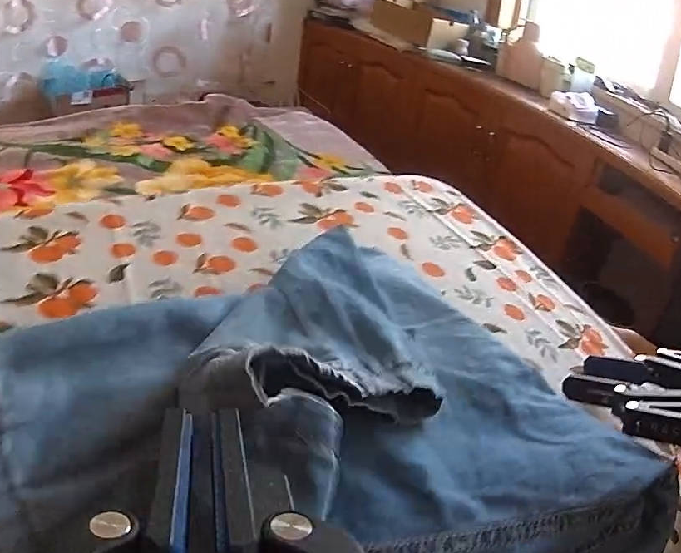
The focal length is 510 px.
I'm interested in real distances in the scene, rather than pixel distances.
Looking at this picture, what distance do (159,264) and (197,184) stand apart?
2.302 ft

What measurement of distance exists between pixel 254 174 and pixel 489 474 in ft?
3.19

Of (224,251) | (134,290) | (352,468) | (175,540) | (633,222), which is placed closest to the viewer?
(175,540)

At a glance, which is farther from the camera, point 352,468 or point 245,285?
point 245,285

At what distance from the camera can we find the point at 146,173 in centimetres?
98.5

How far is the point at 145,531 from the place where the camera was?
0.07 m

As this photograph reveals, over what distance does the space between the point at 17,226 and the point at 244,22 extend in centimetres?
186.0

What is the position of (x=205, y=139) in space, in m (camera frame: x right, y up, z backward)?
(-0.320, 0.342, -1.203)

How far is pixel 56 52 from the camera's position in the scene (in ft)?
5.15

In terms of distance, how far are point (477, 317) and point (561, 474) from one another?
175 millimetres

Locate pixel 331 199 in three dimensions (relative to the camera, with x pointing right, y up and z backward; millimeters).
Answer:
(-7, 70, -467)

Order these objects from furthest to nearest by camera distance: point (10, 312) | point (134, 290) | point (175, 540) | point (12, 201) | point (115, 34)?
point (115, 34)
point (12, 201)
point (134, 290)
point (10, 312)
point (175, 540)

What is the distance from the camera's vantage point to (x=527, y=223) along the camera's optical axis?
57.23 inches

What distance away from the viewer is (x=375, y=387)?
0.20 metres

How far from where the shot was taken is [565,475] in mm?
203

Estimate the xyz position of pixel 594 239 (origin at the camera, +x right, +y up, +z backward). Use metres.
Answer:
(0.772, 0.113, -1.397)

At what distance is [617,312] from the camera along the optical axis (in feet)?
4.61

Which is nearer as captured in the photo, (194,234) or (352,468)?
(352,468)

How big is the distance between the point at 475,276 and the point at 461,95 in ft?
4.32

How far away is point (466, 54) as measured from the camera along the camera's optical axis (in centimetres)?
169.2

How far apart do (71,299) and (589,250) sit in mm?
1471

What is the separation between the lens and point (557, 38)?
1.57 metres

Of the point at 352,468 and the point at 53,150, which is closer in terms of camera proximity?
the point at 352,468
